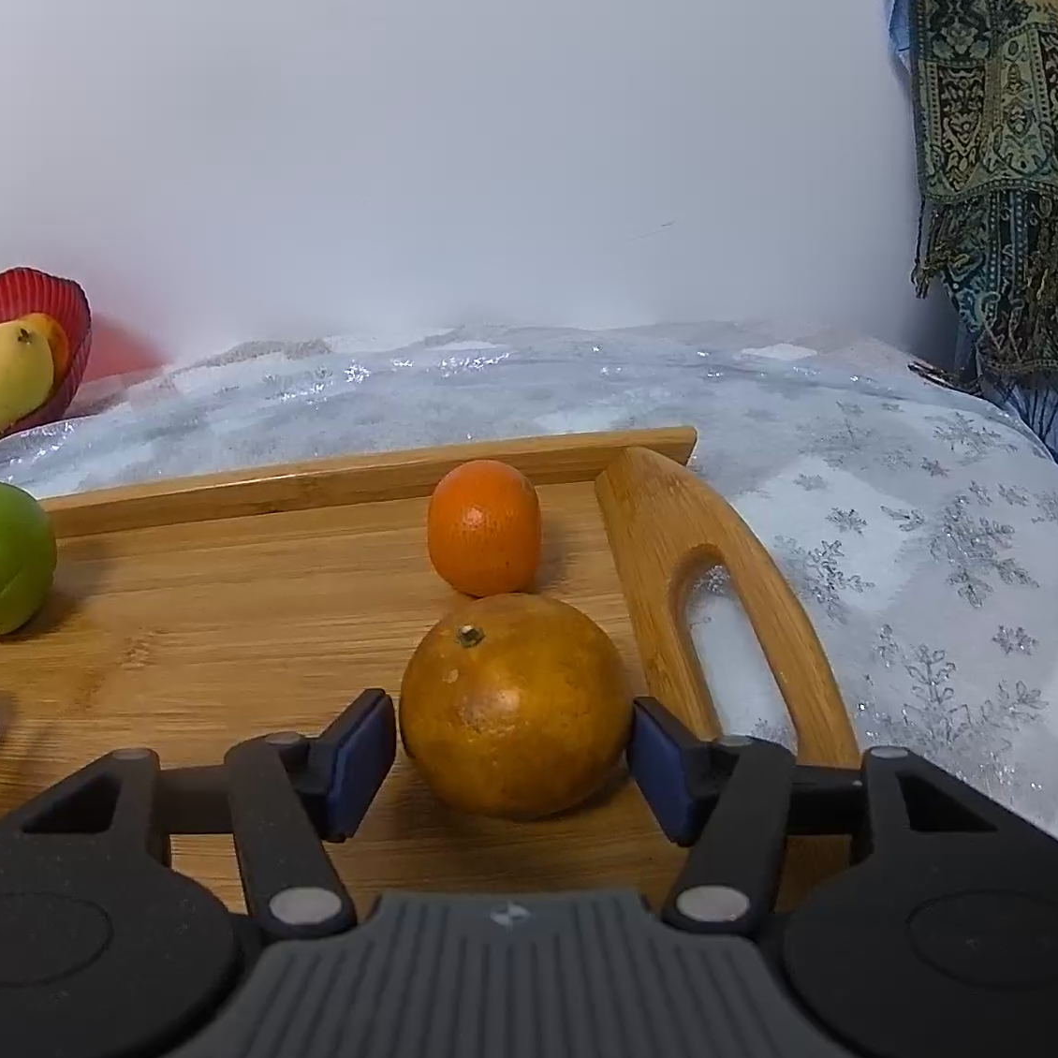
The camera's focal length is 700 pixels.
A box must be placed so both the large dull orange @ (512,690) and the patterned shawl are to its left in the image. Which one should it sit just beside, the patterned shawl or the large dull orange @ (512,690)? the patterned shawl
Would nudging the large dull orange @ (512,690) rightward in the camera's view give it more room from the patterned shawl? no
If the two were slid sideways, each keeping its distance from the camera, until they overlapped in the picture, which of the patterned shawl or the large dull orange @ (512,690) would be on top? the large dull orange
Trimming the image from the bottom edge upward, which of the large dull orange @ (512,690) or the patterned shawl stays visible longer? the patterned shawl
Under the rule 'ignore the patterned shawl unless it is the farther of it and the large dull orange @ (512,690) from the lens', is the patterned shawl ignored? no
